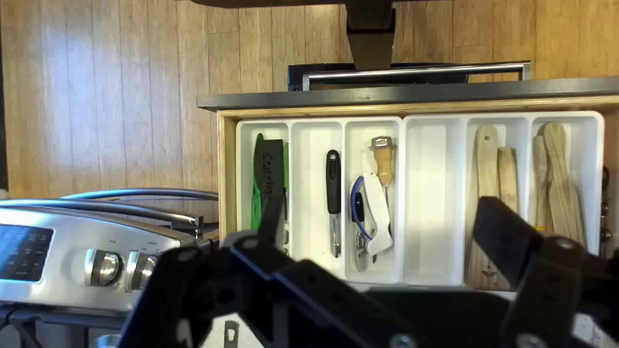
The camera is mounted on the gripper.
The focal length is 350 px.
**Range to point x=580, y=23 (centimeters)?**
121.0 centimeters.

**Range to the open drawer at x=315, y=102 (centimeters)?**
57.4 centimeters.

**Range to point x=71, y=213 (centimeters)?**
59.3 centimeters.

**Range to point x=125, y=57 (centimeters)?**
160.6 centimeters.

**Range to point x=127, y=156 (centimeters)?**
162.5 centimeters.

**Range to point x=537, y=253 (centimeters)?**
11.7 centimeters.

